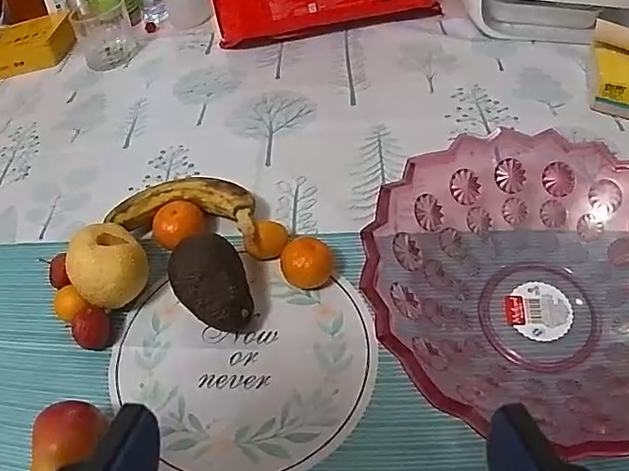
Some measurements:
Do you know how wide the dark avocado is?
a) 10.2 cm b) 5.4 cm
b) 5.4 cm
Which has the lower depth value, the red apple at (66, 430) or the banana?
a) the red apple b) the banana
a) the red apple
Estimate how far from the lens the dark avocado is.
a) 159.8 cm b) 38.0 cm c) 327.5 cm d) 77.9 cm
b) 38.0 cm
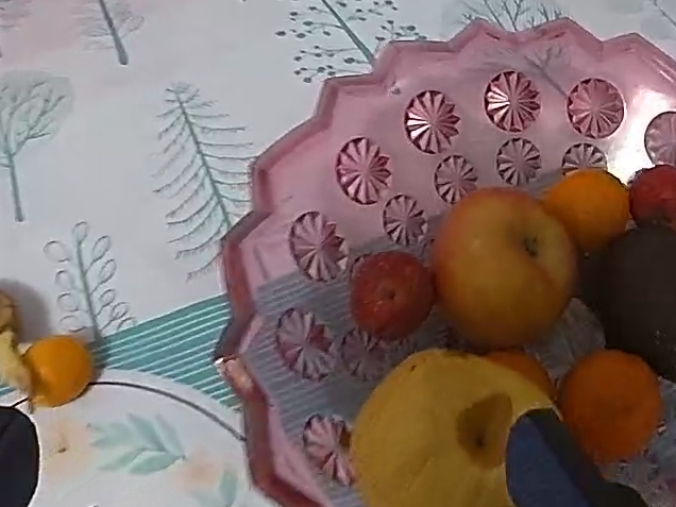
Do you know how wide the small dark red apple at (388, 285) is?
a) 1.9 cm b) 3.3 cm
b) 3.3 cm
Which has the lower depth value, the yellow fruit at (429, 434) or the small dark red apple at (388, 285)?
a) the yellow fruit b) the small dark red apple
a) the yellow fruit
Estimate how far from the lens the large apple at (501, 252) is.
a) 23.4 cm b) 82.8 cm c) 44.0 cm
a) 23.4 cm
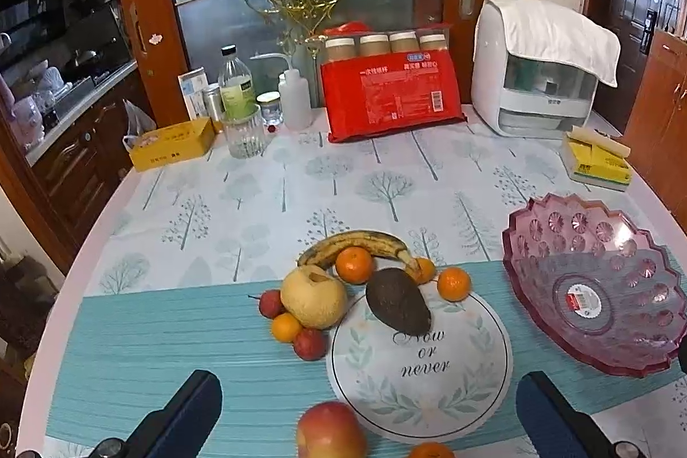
Which has the lower depth value, the yellow box at (187, 140) or the banana?
a) the yellow box b) the banana
b) the banana
Estimate how far from the lens the apple at (330, 435) is.
a) 25.7 cm b) 15.2 cm c) 43.6 cm d) 8.9 cm
a) 25.7 cm
